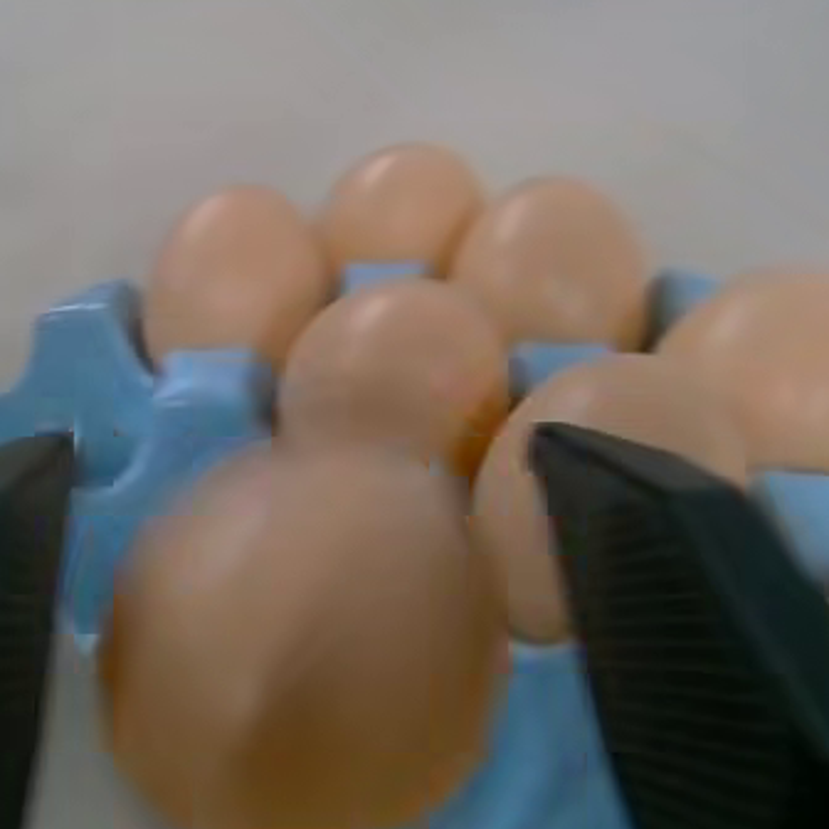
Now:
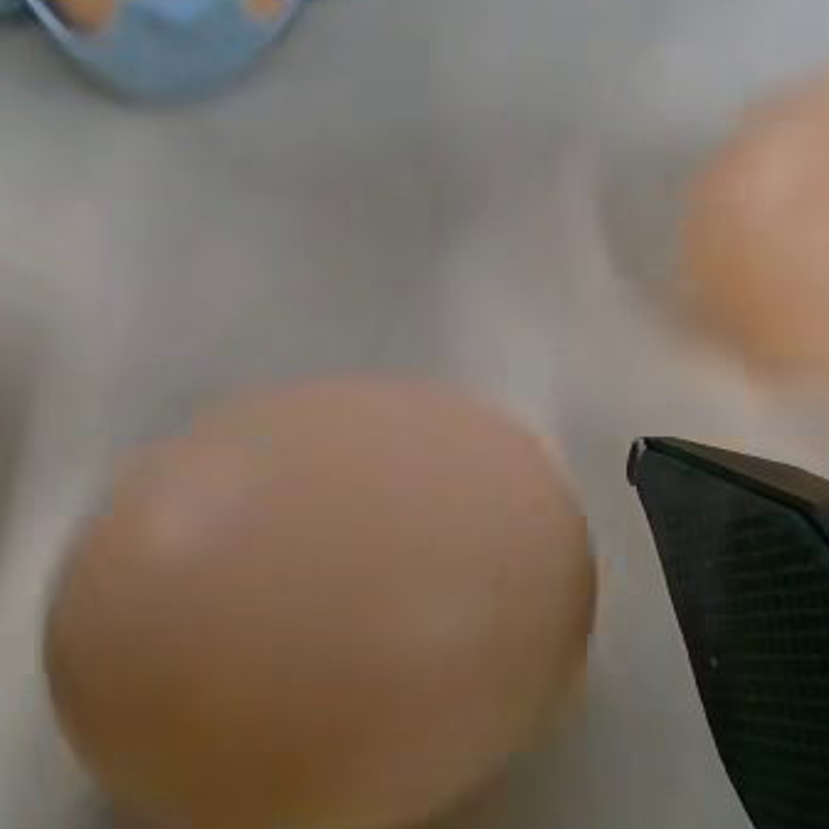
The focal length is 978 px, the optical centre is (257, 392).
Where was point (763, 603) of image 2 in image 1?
on the gripper
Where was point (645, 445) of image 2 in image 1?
on the gripper
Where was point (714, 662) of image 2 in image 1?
on the gripper
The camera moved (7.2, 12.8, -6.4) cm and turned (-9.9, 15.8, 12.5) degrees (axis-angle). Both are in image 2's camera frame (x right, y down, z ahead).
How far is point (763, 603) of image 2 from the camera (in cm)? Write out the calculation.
In image 1: it moves with the camera, so can't triangulate
Depth ≈ 7.7 cm
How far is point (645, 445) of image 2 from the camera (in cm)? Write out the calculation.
In image 1: it moves with the camera, so can't triangulate
Depth ≈ 9.4 cm
